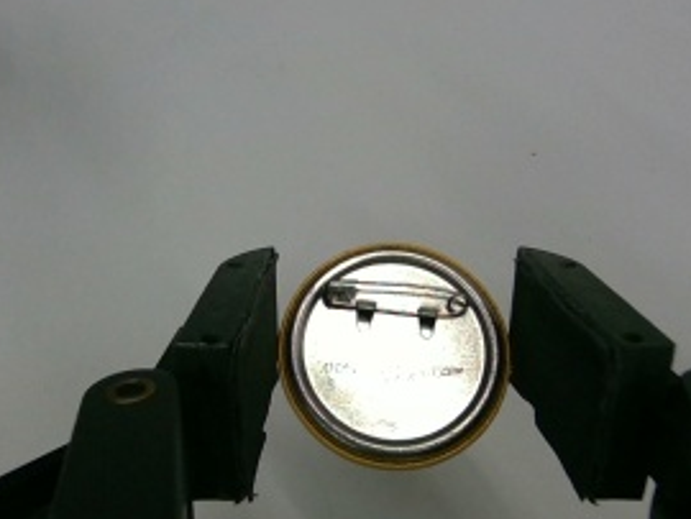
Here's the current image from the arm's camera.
Input: Hey, how wide's the round pin badge?
a. 6.1 cm
b. 3.6 cm
c. 17.5 cm
d. 10.4 cm
Output: b.
Input: Estimate how far from the lens the round pin badge is.
a. 8.9 cm
b. 13.7 cm
c. 21.2 cm
Output: a.
